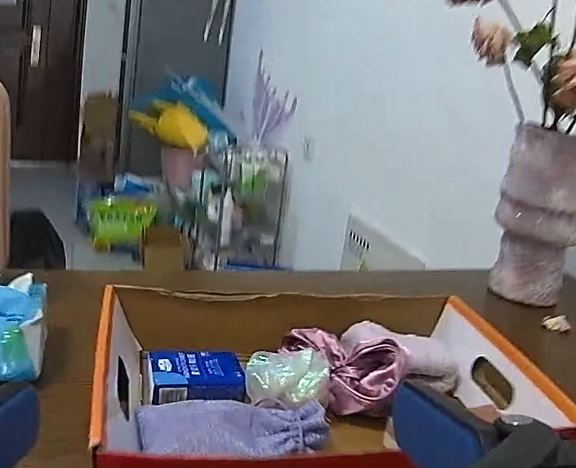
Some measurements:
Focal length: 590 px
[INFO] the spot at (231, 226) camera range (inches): 90.1
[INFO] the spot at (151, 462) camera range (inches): 11.2
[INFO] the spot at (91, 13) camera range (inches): 168.3
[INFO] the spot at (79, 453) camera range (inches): 14.6
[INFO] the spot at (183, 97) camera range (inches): 108.0
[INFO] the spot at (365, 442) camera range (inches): 17.1
